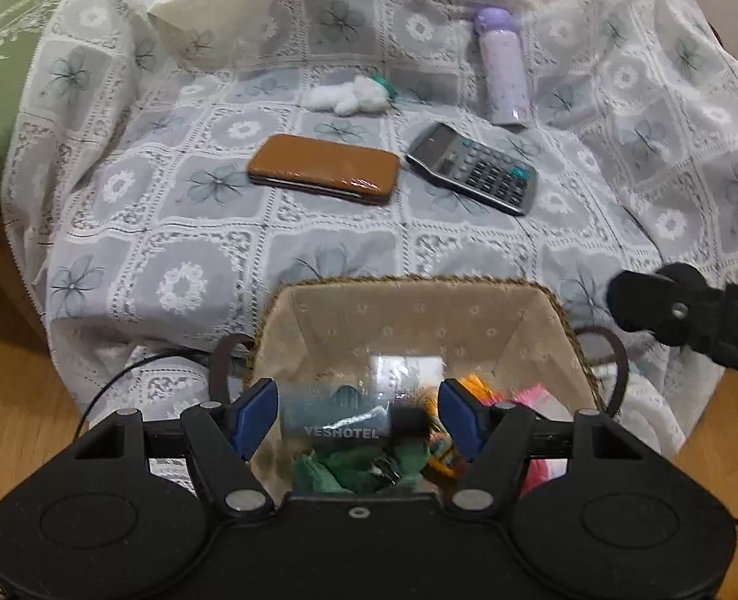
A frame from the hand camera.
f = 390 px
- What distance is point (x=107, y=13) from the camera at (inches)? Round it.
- Its depth is about 13 inches.
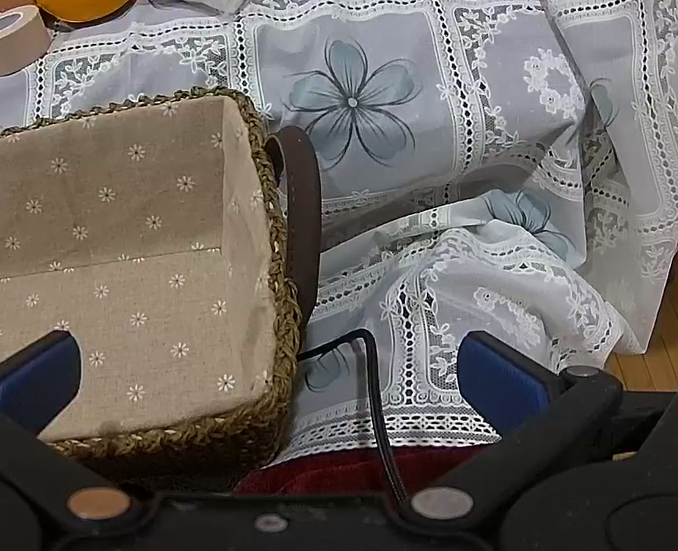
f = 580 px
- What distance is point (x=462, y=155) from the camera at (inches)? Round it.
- Its depth is about 13 inches.
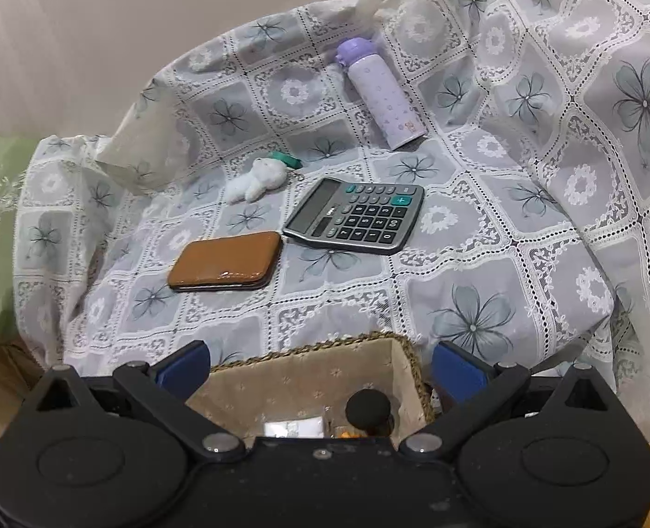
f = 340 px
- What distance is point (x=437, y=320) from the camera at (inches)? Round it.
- Its depth is about 11 inches.
